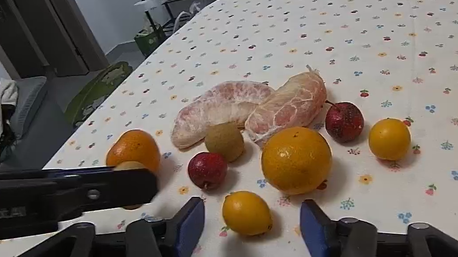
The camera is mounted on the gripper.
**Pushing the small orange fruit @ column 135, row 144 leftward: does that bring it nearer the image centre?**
no

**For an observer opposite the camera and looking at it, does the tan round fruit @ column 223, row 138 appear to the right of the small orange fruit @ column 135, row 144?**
no

